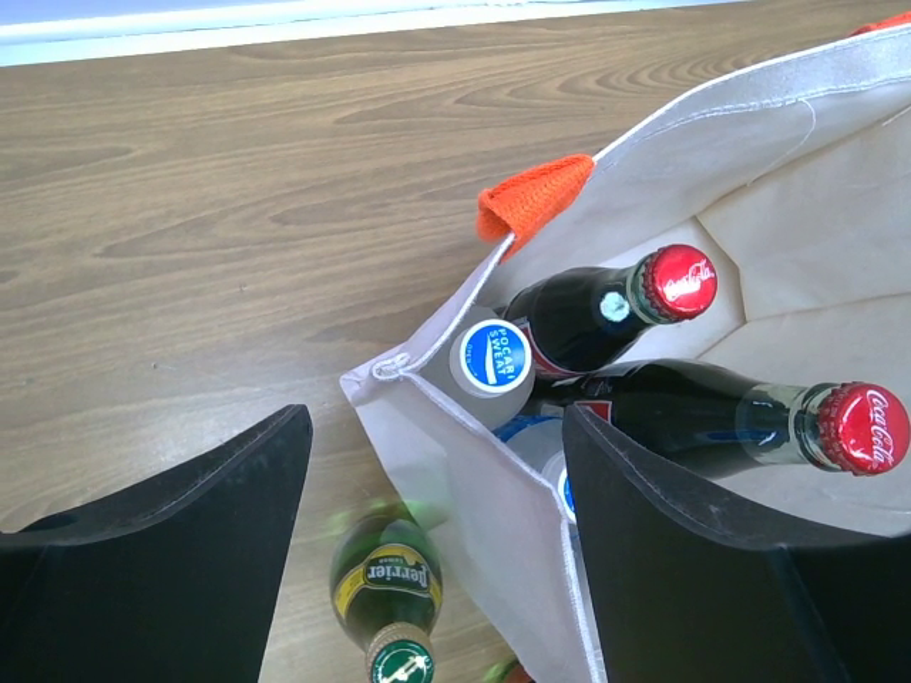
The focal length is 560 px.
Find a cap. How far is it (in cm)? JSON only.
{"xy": [864, 430], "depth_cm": 16.0}
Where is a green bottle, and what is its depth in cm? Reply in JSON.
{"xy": [385, 582], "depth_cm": 27.7}
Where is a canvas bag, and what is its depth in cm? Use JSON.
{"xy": [812, 281], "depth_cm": 37.7}
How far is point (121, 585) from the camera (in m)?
0.07
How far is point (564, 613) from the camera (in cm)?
18.5
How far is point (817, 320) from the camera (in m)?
0.39
